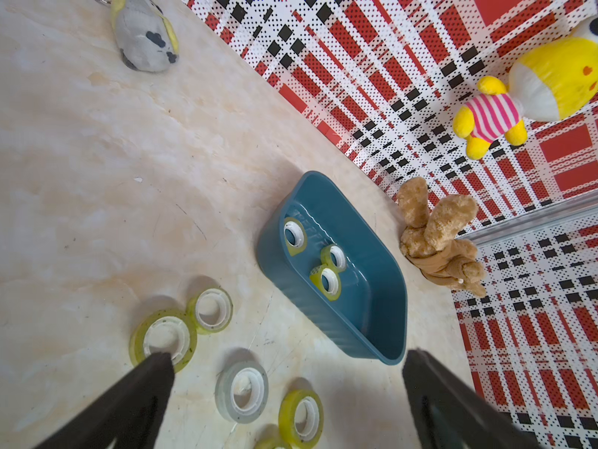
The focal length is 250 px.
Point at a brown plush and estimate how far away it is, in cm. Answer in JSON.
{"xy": [444, 256], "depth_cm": 55.2}
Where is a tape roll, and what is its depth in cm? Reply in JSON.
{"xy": [165, 332], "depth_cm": 21.9}
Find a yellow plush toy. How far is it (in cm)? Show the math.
Location: (556, 77)
Opposite edges: (520, 57), (556, 120)
Size in the image = √((556 - 520)² + (120 - 57)²) = 73 px
Physical size ≈ 10.9 cm
Distance = focal length × physical size / size in the image = 250 × 10.9 / 73 = 37.3 cm
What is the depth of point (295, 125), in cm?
49.5
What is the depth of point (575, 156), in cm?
56.0
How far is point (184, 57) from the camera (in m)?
0.357
